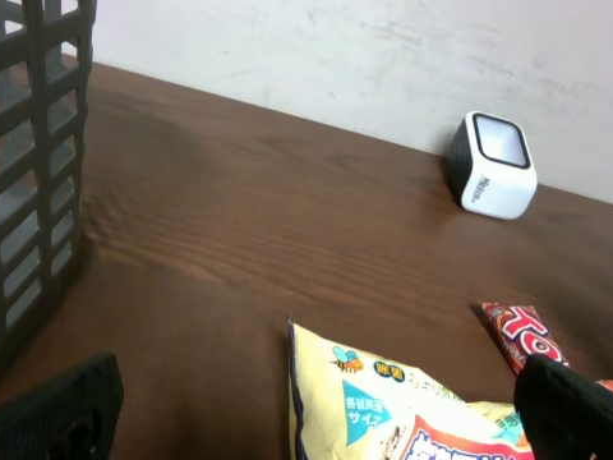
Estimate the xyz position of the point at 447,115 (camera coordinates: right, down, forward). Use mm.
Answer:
(200, -162, 581)

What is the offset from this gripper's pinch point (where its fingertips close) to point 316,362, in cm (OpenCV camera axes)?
(0.4, 3.3, 11.4)

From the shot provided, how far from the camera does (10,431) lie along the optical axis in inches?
2.52

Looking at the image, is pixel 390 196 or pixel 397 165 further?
pixel 397 165

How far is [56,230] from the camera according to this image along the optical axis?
0.232 meters

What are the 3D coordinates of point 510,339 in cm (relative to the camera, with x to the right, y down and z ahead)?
(16.2, 8.7, 32.5)

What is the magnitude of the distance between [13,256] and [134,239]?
142 millimetres

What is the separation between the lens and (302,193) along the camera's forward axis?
1.443 feet

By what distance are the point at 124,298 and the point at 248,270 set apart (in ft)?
0.304

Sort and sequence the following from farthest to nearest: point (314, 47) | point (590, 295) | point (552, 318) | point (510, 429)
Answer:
point (314, 47) → point (590, 295) → point (552, 318) → point (510, 429)

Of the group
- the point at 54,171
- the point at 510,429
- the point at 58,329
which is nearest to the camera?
the point at 54,171

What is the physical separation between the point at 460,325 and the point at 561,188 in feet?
1.399

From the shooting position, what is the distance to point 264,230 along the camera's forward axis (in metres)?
0.376

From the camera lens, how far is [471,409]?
229 mm

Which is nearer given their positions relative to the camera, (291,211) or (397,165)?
(291,211)

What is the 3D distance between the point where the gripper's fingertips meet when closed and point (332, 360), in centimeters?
12.0

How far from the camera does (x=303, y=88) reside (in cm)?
56.9

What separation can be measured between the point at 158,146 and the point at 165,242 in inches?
5.94

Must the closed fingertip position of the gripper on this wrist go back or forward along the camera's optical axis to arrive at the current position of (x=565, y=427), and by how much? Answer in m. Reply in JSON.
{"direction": "back", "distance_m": 0.019}

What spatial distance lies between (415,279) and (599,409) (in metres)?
0.315

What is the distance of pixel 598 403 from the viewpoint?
0.067 meters

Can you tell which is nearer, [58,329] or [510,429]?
[510,429]

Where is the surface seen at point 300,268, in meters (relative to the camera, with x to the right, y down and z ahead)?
(-0.005, 0.033, 0.349)

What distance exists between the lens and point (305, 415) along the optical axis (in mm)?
192

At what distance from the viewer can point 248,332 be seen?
285 millimetres

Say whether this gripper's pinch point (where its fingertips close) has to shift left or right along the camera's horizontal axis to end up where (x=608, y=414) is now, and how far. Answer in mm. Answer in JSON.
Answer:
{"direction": "right", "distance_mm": 47}

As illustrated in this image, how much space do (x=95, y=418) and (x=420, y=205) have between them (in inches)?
17.48
